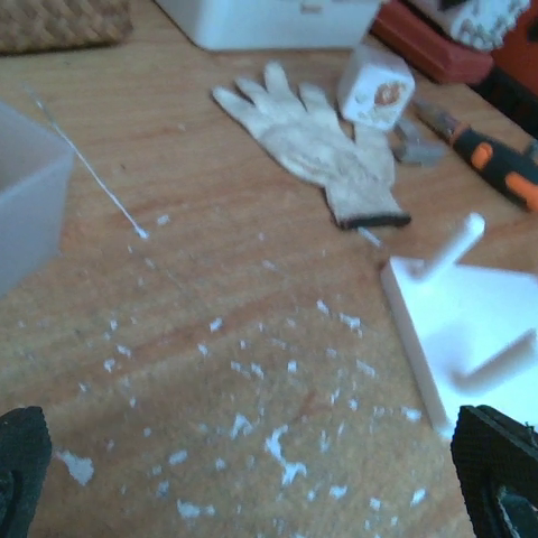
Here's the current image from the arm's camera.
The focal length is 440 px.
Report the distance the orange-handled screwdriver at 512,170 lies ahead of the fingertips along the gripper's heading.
~0.355 m

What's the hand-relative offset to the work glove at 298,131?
right: 0.042 m, up: 0.018 m and forward: 0.340 m

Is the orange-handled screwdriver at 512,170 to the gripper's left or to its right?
right

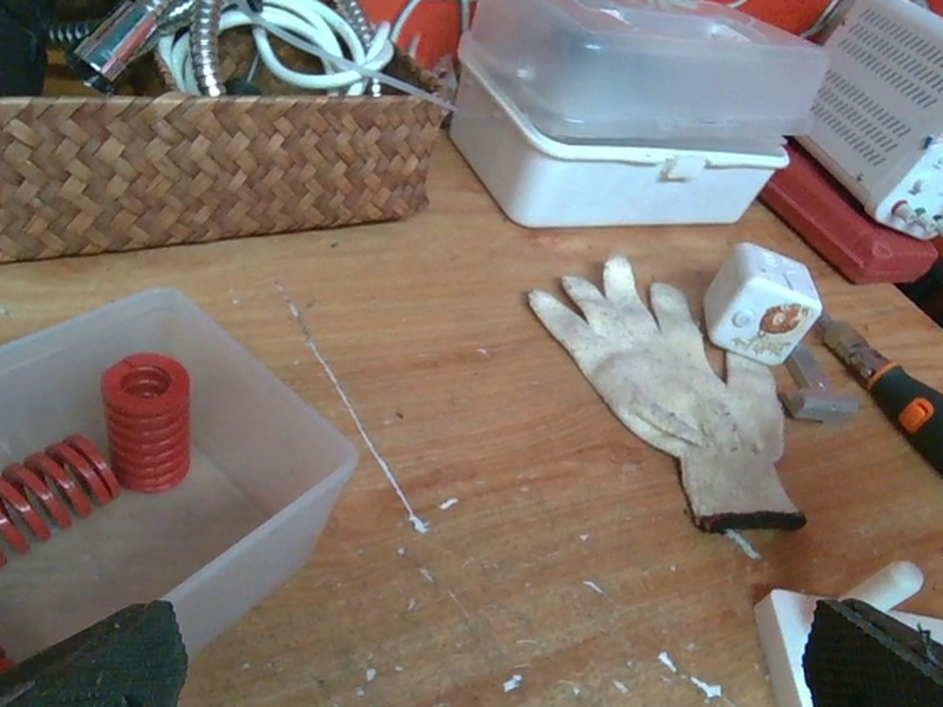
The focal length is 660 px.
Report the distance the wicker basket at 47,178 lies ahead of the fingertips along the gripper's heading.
~0.240 m

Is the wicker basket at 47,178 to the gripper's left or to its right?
left

